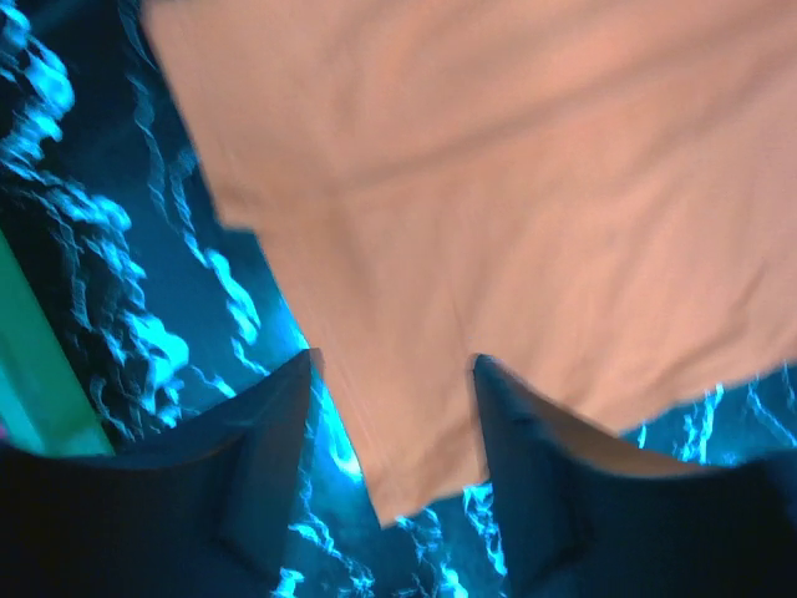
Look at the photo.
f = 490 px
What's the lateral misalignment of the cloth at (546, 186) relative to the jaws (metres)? right 0.082
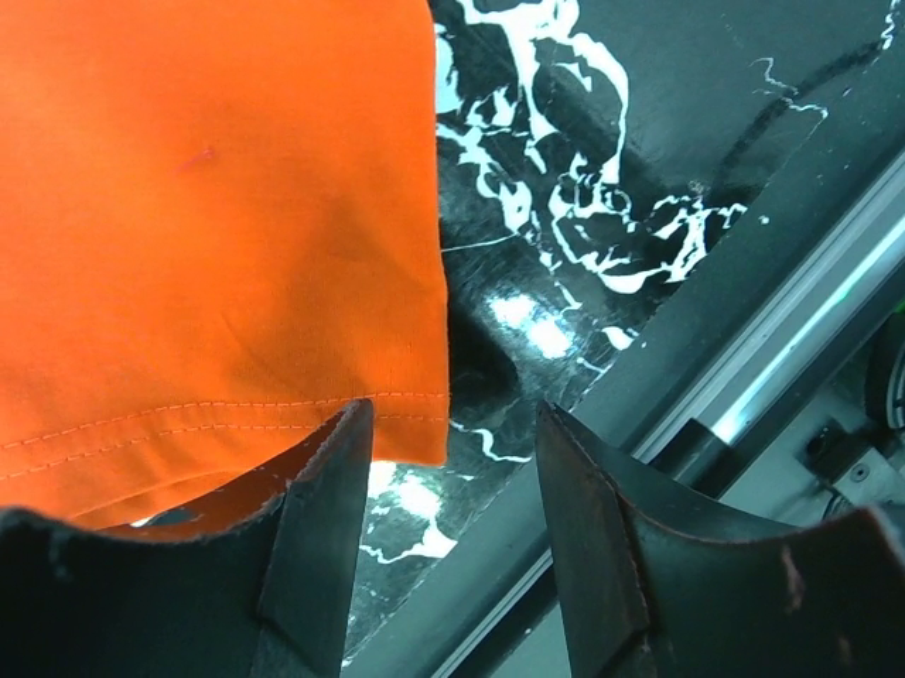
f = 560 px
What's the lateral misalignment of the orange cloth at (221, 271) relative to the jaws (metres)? left 0.055
